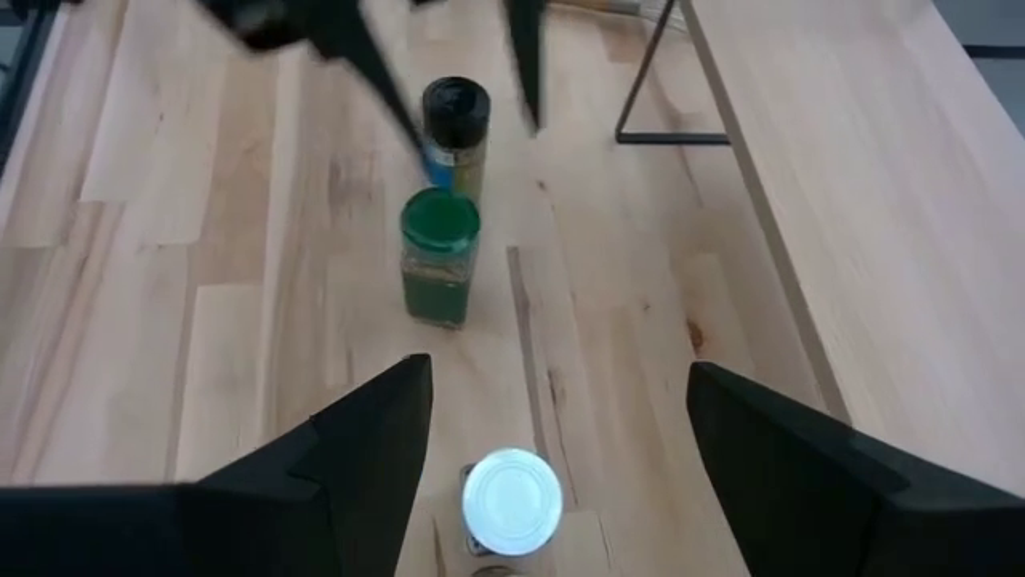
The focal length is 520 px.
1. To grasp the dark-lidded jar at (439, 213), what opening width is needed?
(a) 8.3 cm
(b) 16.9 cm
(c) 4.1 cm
c
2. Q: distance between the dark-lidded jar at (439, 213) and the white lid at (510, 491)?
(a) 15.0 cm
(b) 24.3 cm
a
